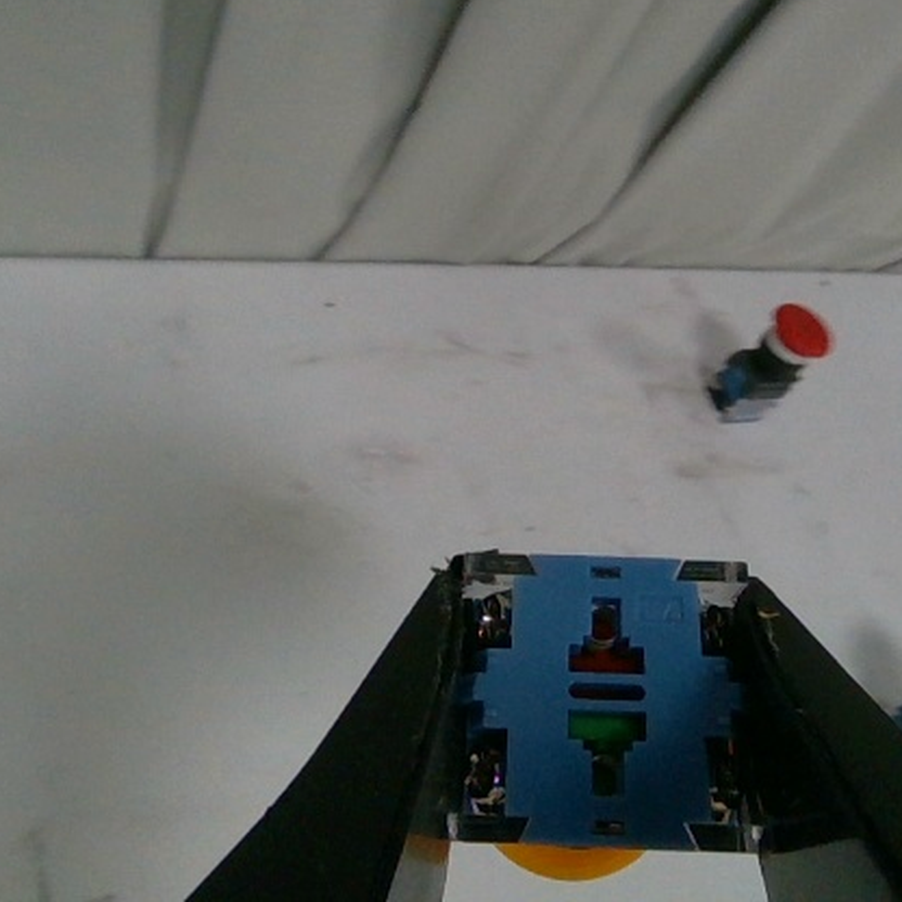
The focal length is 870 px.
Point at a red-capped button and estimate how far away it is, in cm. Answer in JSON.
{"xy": [803, 332], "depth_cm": 47.5}
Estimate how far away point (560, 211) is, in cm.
47.1
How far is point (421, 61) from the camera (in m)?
0.352
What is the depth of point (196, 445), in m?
0.378
